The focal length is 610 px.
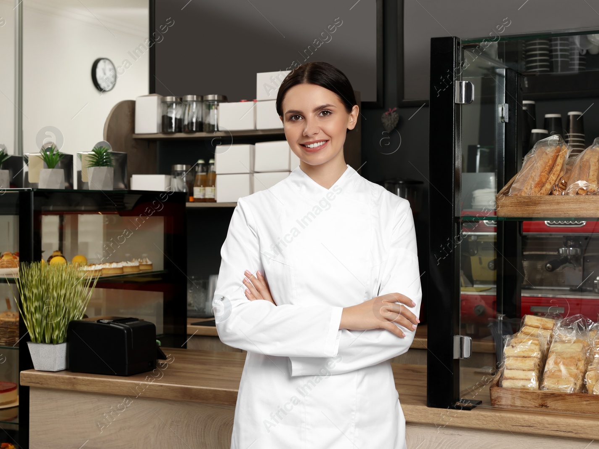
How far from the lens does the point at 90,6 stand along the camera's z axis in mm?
4066

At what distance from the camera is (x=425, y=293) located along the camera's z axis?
3147 mm

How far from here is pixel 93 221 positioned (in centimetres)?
241

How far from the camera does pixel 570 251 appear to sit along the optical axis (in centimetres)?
214

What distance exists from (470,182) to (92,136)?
3136 millimetres

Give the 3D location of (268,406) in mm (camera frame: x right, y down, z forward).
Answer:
(-65, 383, 1279)

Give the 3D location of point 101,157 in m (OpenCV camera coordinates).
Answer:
(-0.83, -0.28, 2.56)

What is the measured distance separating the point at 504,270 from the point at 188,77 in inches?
103

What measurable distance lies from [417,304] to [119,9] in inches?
136

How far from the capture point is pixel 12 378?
88.4 inches

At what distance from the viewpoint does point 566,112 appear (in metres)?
2.35

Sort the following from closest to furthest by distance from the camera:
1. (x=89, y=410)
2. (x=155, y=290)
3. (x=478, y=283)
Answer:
(x=478, y=283)
(x=89, y=410)
(x=155, y=290)

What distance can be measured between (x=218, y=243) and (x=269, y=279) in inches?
91.4

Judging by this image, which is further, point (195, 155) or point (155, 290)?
point (195, 155)

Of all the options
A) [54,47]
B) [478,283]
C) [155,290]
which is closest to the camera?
[478,283]

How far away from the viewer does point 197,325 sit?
309cm

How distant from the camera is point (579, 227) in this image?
2.03 m

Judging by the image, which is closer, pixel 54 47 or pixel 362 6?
pixel 362 6

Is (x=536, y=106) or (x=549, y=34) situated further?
(x=536, y=106)

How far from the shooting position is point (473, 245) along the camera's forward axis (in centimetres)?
150

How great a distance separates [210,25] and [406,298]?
2.88 meters

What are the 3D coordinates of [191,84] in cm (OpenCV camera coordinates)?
(-66, -85, 370)

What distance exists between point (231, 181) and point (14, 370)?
54.2 inches
